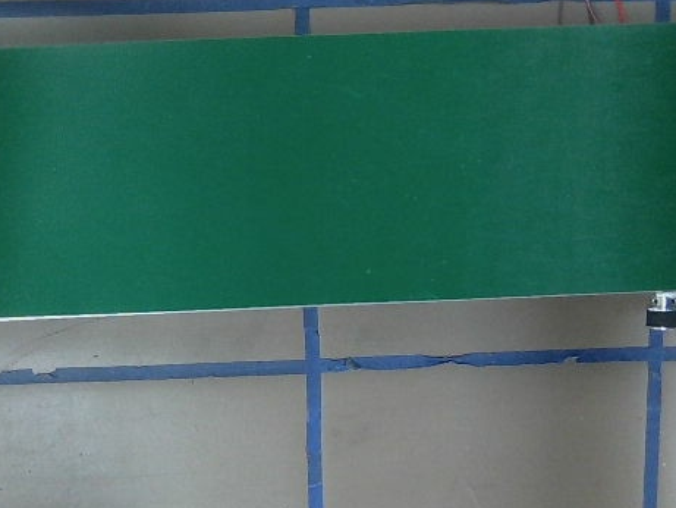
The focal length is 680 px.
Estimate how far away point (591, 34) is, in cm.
38.1
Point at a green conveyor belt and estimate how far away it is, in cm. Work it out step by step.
Location: (575, 160)
Opposite edges: (284, 38), (295, 305)
Span in pixels = √((295 - 284)² + (305 - 38)²) = 267 px
Real span ≈ 14.8 cm
Distance = focal length × real span / span in pixels = 680 × 14.8 / 267 = 37.7 cm
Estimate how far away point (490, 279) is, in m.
0.391
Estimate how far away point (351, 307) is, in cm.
46.5
